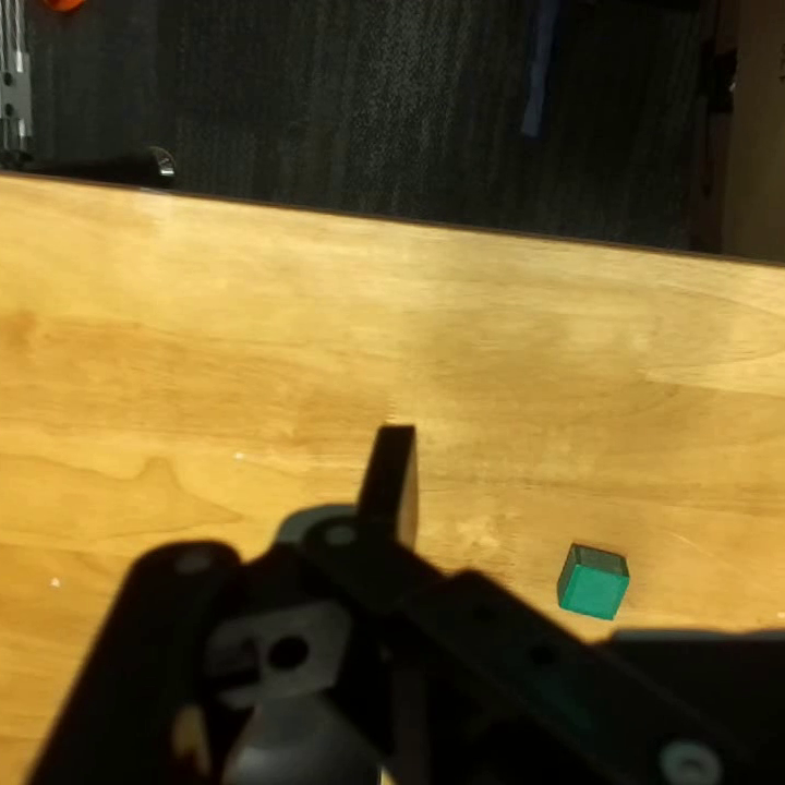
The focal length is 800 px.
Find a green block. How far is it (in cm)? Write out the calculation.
Location: (593, 579)
Edges: (562, 574), (625, 590)
Size in pixels = √((625 − 562)² + (590 − 574)²) = 65 px
Physical size ≈ 3.9 cm
Distance from the camera = focal length × physical size / size in pixels = 800 × 3.9 / 65 = 48.0 cm
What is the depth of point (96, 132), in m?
1.160
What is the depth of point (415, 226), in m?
0.434
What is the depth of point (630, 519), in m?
0.491
